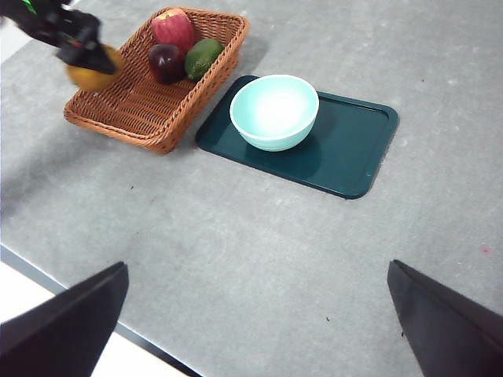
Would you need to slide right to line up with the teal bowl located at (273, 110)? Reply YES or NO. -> YES
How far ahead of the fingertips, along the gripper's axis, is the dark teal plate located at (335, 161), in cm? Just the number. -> 35.5
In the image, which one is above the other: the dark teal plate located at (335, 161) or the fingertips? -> the dark teal plate located at (335, 161)
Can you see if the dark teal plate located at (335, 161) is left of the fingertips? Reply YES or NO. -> NO
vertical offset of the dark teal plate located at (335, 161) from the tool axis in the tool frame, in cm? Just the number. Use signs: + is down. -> 6.8
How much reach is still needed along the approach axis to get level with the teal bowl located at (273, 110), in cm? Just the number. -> 42.2
